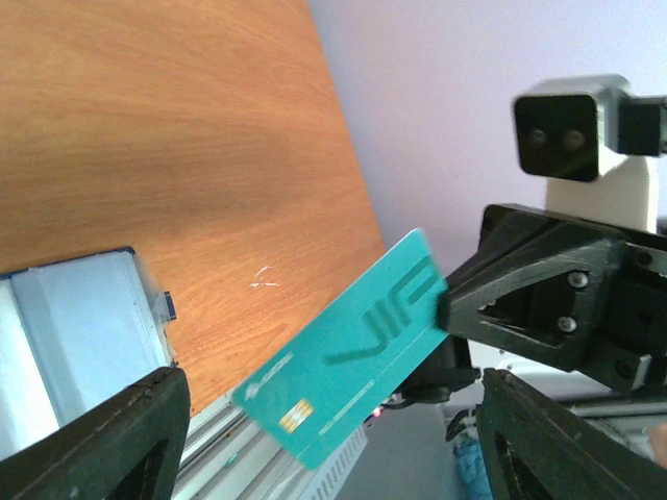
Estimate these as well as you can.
Q1. What would the teal credit card located at (323, 384) measure tip to tip?
A) 4.2 centimeters B) 16.0 centimeters C) 31.1 centimeters D) 8.2 centimeters
A1. D

